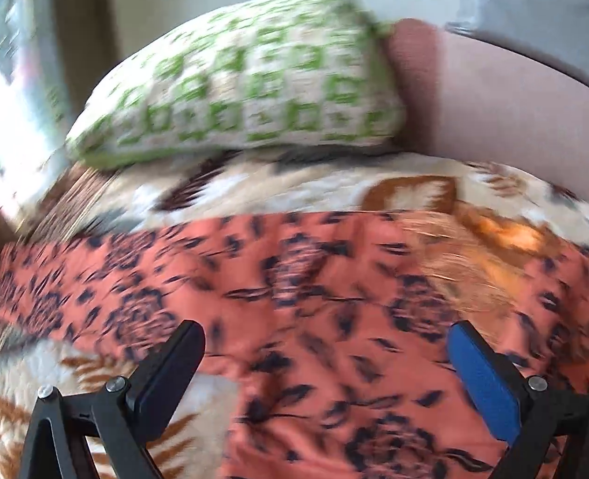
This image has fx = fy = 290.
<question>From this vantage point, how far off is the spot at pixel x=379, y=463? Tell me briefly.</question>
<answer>About 0.136 m from the camera.</answer>
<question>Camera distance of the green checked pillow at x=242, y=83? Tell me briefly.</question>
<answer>Maybe 0.314 m.</answer>
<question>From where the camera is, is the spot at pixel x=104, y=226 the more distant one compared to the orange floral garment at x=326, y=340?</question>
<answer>Yep.</answer>
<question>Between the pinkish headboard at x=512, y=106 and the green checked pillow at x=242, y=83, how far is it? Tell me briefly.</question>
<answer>approx 0.429 m</answer>
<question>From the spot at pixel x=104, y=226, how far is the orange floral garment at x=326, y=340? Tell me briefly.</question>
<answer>Estimated: 0.312 m.</answer>
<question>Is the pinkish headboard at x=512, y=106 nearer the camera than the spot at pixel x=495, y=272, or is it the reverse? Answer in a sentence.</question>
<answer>I'd say the spot at pixel x=495, y=272.</answer>
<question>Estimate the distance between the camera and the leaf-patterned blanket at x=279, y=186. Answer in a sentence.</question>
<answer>The camera is 0.334 m from the leaf-patterned blanket at x=279, y=186.</answer>
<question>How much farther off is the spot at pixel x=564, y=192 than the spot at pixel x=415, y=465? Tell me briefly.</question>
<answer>0.205 m, approximately.</answer>
